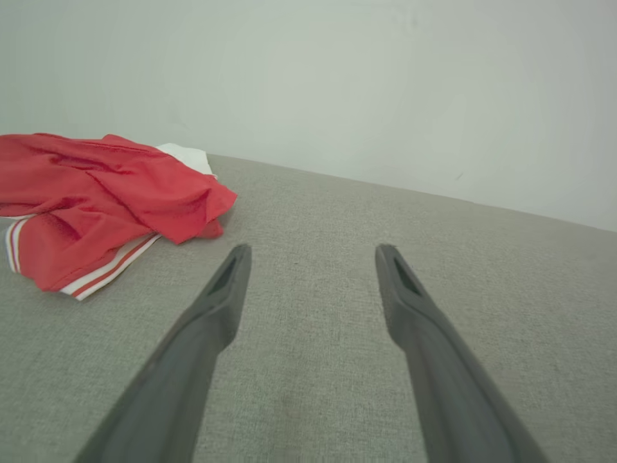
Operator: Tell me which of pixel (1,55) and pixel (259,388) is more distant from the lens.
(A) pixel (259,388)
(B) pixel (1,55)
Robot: B
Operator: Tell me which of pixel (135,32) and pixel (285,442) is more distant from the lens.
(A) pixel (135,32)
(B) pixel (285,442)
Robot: A
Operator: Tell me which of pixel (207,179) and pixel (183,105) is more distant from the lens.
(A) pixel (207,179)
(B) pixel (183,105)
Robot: B
